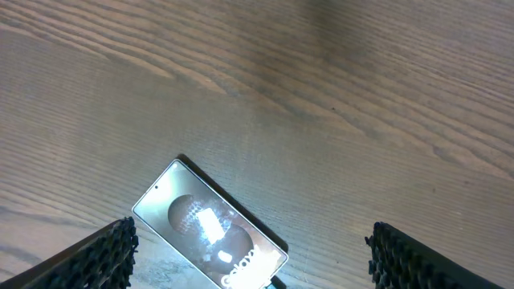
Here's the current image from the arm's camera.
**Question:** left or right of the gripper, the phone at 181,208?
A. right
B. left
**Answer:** B. left

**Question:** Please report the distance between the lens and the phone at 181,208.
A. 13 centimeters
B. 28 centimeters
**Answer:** B. 28 centimeters

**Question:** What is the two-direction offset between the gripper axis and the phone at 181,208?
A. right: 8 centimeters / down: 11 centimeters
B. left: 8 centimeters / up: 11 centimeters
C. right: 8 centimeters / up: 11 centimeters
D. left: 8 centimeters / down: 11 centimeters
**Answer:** D. left: 8 centimeters / down: 11 centimeters

